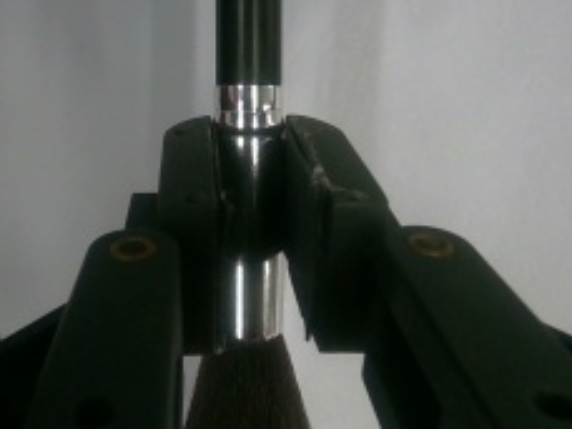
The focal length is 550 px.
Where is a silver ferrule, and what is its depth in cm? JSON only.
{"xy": [249, 109], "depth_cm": 8.6}
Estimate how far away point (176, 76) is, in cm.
15.7
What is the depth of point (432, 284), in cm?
6.3
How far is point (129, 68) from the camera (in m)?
0.16
